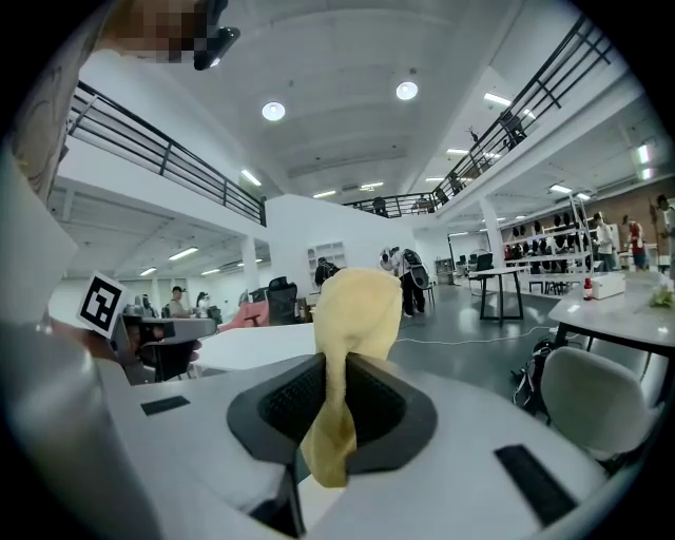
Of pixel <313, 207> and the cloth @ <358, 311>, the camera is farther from pixel <313, 207>.
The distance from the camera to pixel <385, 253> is 13 feet.
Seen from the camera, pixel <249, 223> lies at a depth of 11 feet.
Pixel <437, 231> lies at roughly 19 feet from the camera.
